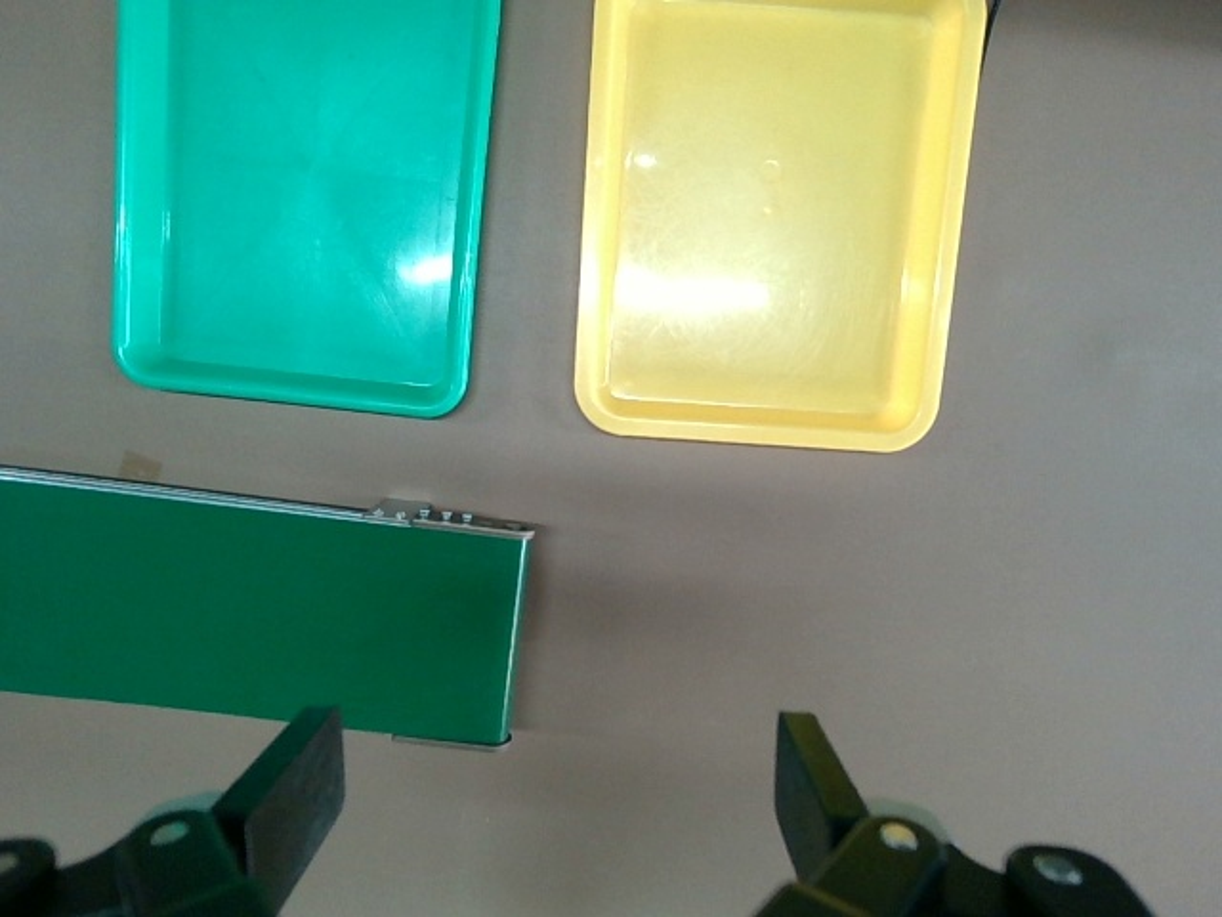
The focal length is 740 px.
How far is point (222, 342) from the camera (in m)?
0.545
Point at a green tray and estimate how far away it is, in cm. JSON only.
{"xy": [302, 138], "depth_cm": 52.7}
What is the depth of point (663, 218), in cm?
53.9
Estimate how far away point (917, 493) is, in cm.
57.1
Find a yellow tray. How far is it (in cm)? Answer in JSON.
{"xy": [778, 157], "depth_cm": 53.4}
